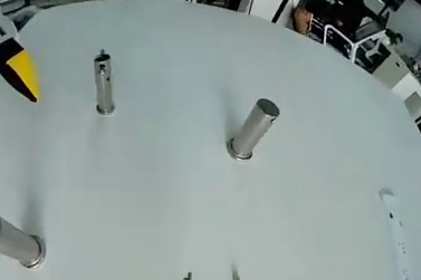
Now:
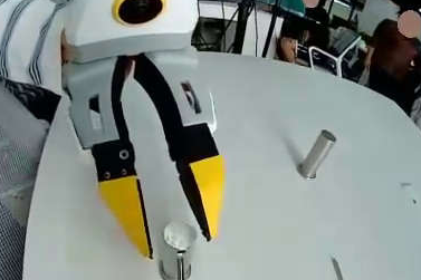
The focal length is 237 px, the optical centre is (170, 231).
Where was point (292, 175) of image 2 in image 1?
[219, 151]
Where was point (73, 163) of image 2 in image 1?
out of view
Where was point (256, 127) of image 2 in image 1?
[192, 88]
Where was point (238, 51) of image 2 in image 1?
[233, 9]
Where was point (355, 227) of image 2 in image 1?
[289, 233]
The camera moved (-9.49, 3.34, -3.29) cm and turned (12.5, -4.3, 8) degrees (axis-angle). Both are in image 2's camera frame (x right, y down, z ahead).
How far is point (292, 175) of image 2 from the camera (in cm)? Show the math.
In image 1: (219, 151)
Lens distortion: too large to triangulate
Estimated depth ≈ 25.1 cm
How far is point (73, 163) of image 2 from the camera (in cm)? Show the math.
In image 1: out of view, so can't triangulate
Estimated depth ≈ 25.1 cm
